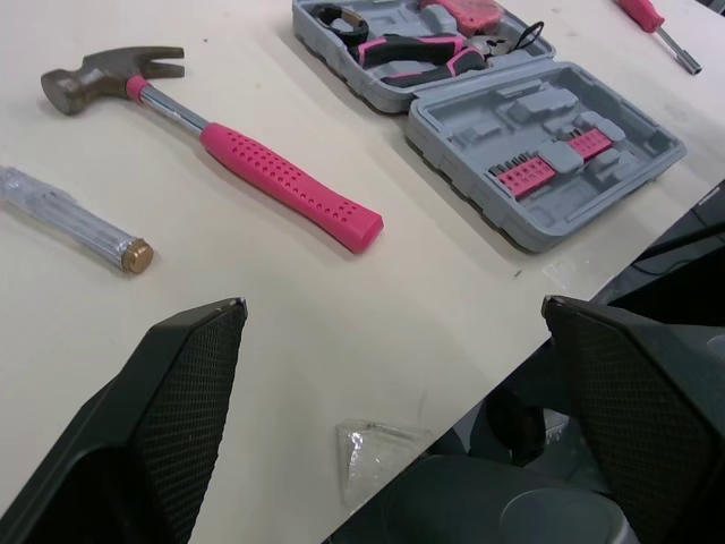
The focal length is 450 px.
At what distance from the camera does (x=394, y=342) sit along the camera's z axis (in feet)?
0.637

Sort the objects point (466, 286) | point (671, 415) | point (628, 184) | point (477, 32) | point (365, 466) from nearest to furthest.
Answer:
point (671, 415), point (365, 466), point (466, 286), point (628, 184), point (477, 32)

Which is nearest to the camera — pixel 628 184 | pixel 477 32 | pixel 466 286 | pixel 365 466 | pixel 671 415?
pixel 671 415

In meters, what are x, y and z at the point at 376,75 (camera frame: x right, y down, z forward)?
(0.009, -0.129, 0.292)

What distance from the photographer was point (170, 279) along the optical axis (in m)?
0.186

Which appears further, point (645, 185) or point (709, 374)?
point (645, 185)

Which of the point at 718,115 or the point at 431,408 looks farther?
the point at 718,115

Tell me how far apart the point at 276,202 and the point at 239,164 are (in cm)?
2.6

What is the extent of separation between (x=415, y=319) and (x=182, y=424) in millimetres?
145

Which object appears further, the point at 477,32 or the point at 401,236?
the point at 477,32

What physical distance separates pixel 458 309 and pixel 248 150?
0.125m

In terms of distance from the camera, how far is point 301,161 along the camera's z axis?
24.3cm

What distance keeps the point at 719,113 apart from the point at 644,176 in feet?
0.759

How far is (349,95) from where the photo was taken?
0.937ft

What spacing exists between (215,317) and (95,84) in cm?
20.3

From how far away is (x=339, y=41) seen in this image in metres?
0.284

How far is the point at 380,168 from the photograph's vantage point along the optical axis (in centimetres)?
25.3

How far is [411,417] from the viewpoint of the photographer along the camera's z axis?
0.580 ft

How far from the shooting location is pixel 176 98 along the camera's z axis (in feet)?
0.826

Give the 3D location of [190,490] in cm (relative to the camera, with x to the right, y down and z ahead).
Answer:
(-2.8, 3.5, 7.1)

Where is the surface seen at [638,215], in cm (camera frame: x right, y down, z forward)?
(18.4, -3.7, 29.2)

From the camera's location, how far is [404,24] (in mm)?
340

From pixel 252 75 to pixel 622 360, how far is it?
0.271m
